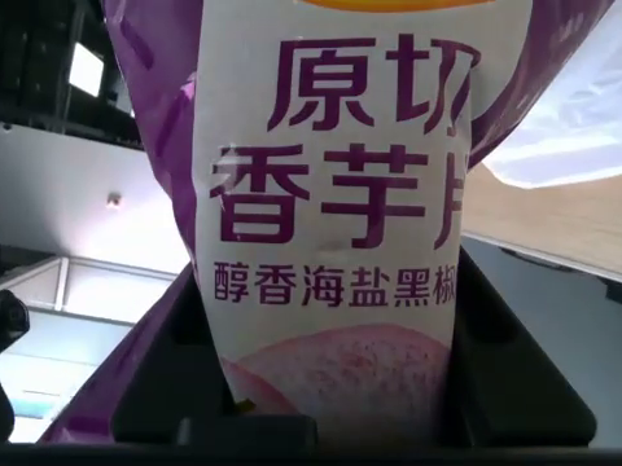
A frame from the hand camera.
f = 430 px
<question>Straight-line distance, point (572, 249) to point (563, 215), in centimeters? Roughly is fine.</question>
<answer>3 centimeters</answer>
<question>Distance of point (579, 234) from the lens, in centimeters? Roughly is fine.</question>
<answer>31 centimeters</answer>
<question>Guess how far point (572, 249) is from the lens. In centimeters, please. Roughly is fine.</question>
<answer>32 centimeters</answer>
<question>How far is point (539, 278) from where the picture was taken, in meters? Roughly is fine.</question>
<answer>1.56 meters</answer>
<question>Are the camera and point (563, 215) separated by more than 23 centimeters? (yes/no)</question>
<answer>yes</answer>
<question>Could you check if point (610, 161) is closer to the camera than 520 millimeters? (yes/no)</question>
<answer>yes</answer>
